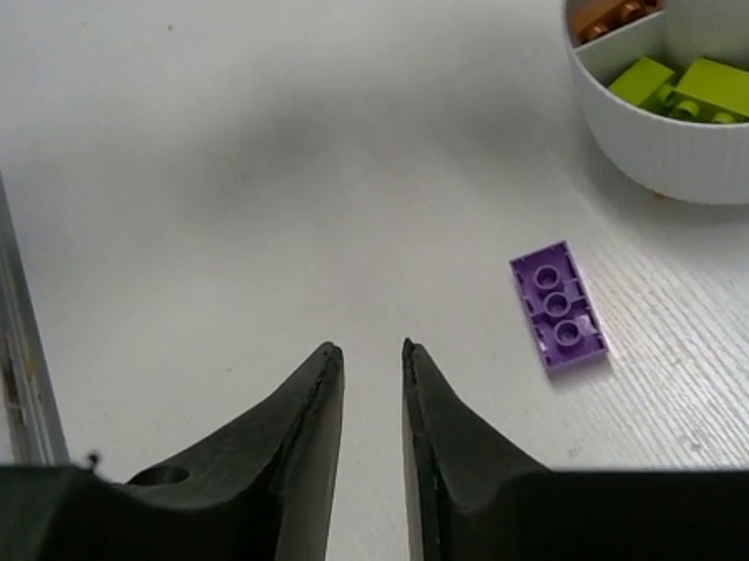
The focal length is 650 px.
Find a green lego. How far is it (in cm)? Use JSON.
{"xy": [714, 93], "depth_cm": 27.4}
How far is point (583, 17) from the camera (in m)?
0.313
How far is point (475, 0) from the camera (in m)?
0.451
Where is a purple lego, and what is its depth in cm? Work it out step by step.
Pixel: (558, 311)
Edge pixels: (528, 318), (586, 297)
Span in the image = sqrt((586 - 528)^2 + (318 - 297)^2) = 62 px
Actual span ≈ 3.1 cm
Distance = focal length * actual span / span in the image = 650 * 3.1 / 62 = 32.5 cm
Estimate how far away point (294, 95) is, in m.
0.486
